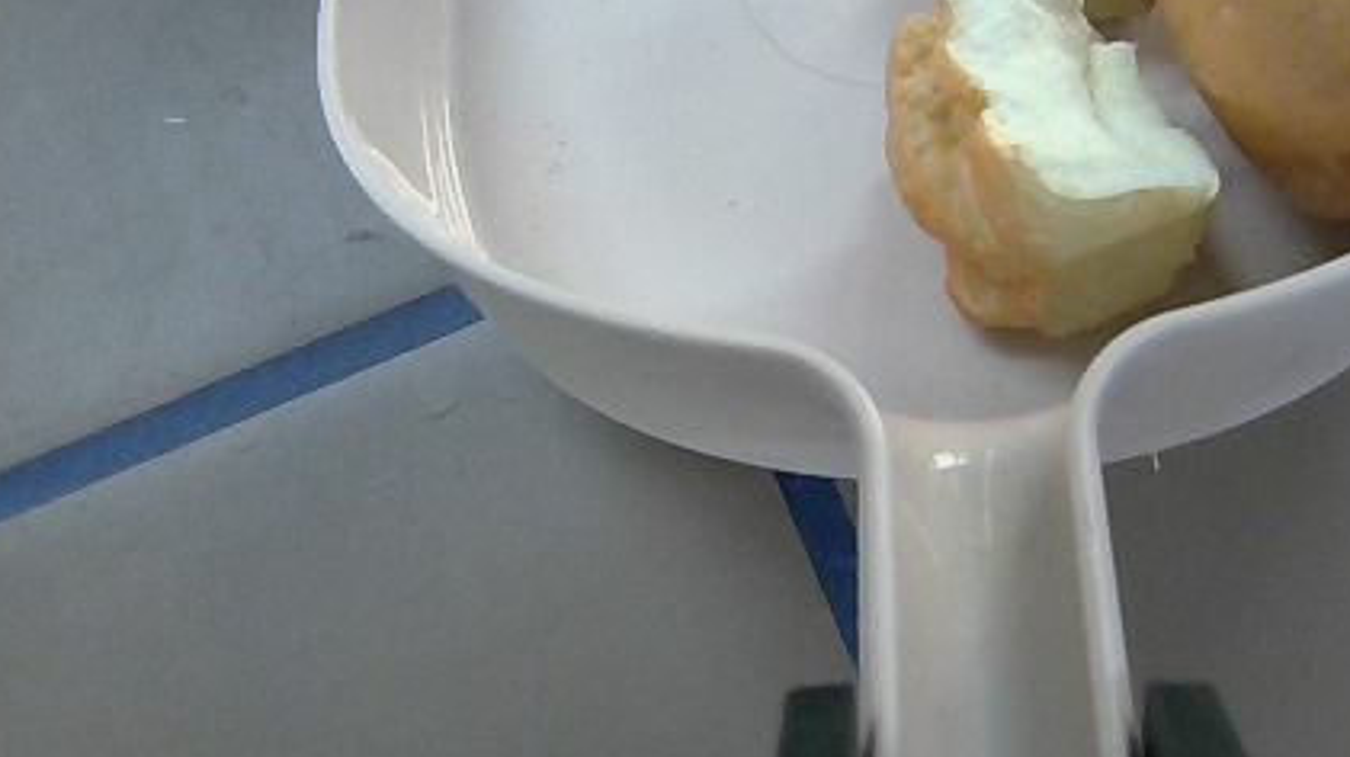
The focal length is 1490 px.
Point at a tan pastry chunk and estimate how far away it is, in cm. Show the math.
Position in the image: (1043, 165)
Endpoints: (918, 220), (1136, 68)
Size in the image = sqrt((1136 - 918)^2 + (220 - 68)^2) = 266 px
Real size: about 4.1 cm
Distance = focal length * real size / size in the image = 1490 * 4.1 / 266 = 23.0 cm
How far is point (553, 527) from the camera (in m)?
0.292
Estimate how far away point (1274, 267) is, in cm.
24.3
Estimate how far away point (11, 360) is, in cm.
30.8
